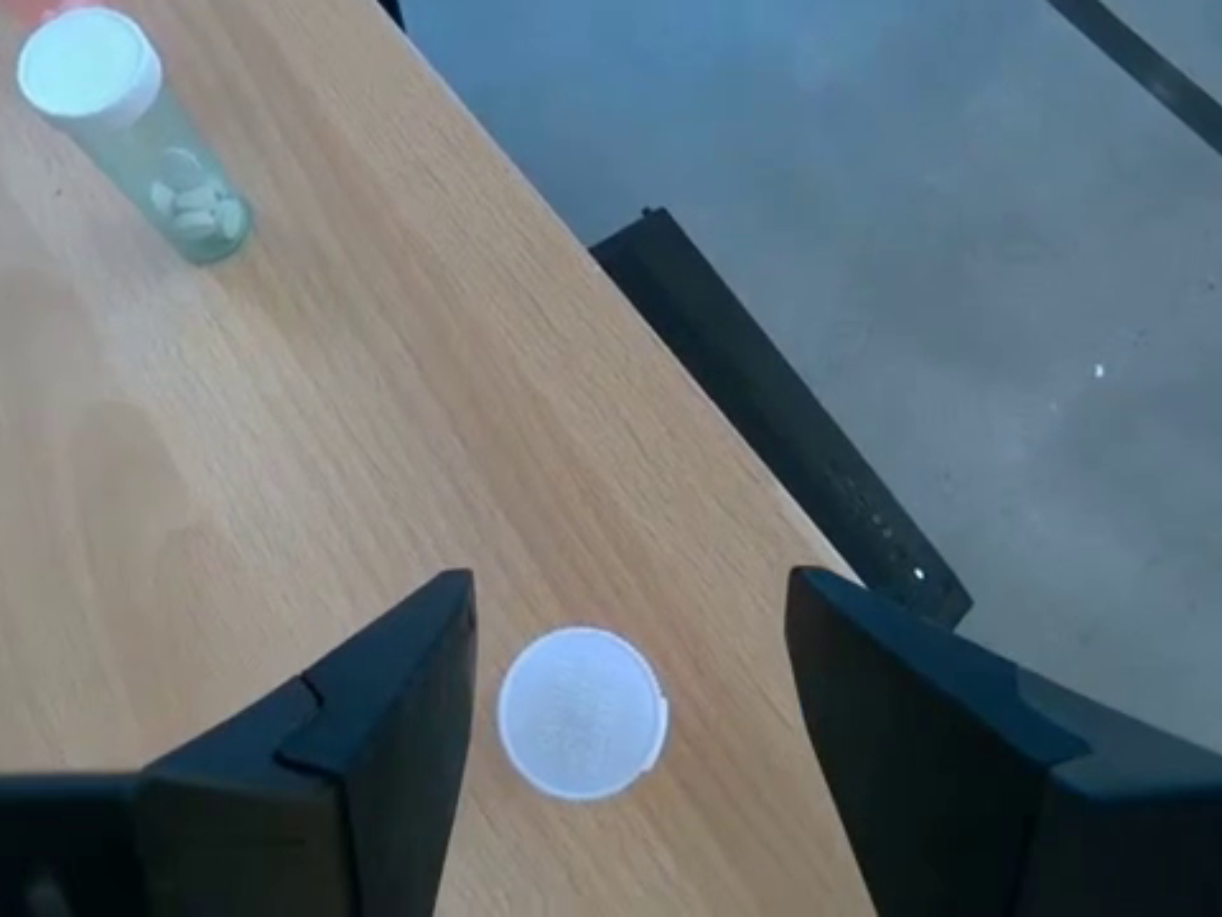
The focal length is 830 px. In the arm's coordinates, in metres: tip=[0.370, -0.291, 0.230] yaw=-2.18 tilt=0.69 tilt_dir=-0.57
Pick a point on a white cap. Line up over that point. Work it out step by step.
White cap: pixel (581, 696)
Where the gripper would land: (625, 660)
Gap right in the picture ≈ -0.009 m
Gap up in the picture ≈ -0.011 m
Picture right, in the arm's axes = (cos(yaw), sin(yaw)) = (cos(-2.18), sin(-2.18)) = (-0.572, -0.820)
Picture up, in the arm's axes = (-sin(yaw), cos(yaw)) = (0.820, -0.572)
Move = gap right · picture right + gap up · picture up = -0.009 · (-0.572, -0.820) + (-0.011) · (0.820, -0.572) = (-0.004, 0.014) m
Goal = tip + move = (0.370, -0.291) + (-0.004, 0.014) = (0.366, -0.277) m
Length of the move = √((-0.004)² + 0.014²) = 0.015 m
Already lined up (within 0.02 m)? 0.015 < 0.02, so yes
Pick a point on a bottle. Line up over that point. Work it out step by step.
Bottle: pixel (95, 87)
Where the gripper would land: (625, 660)
Gap right in the picture ≈ -0.106 m
Gap up in the picture ≈ 0.104 m
Picture right, in the arm's axes = (cos(yaw), sin(yaw)) = (cos(-2.18), sin(-2.18)) = (-0.572, -0.820)
Picture up, in the arm's axes = (-sin(yaw), cos(yaw)) = (0.820, -0.572)
Move = gap right · picture right + gap up · picture up = -0.106 · (-0.572, -0.820) + 0.104 · (0.820, -0.572) = (0.146, 0.027) m
Goal = tip + move = (0.370, -0.291) + (0.146, 0.027) = (0.516, -0.264) m
Length of the move = √(0.146² + 0.027²) = 0.148 m
Already lined up (within 0.02 m)? 0.148 ≥ 0.02, so no
